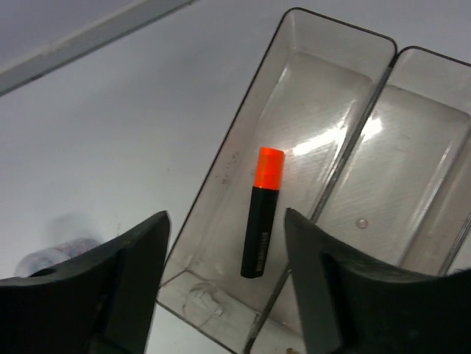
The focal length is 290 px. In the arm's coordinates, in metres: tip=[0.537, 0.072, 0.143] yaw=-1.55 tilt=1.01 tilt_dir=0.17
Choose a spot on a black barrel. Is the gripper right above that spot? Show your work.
Black barrel: pixel (263, 213)
Spot straight below the gripper: (257, 215)
Offset right in the picture ≈ 0.004 m
Offset up in the picture ≈ 0.002 m
Picture right, in the arm's axes = (cos(yaw), sin(yaw)) = (cos(-1.55), sin(-1.55)) = (0.021, -1.000)
Picture up, in the arm's axes = (-sin(yaw), cos(yaw)) = (1.000, 0.021)
Move = offset right · picture right + offset up · picture up = 0.004 · (0.021, -1.000) + 0.002 · (1.000, 0.021) = (0.002, -0.004) m
Target = tip + move = (0.537, 0.072) + (0.002, -0.004) = (0.539, 0.068) m
Length of the move = √(0.002² + (-0.004)²) = 0.004 m
Lined up (within 0.02 m)? 0.004 < 0.02, so yes
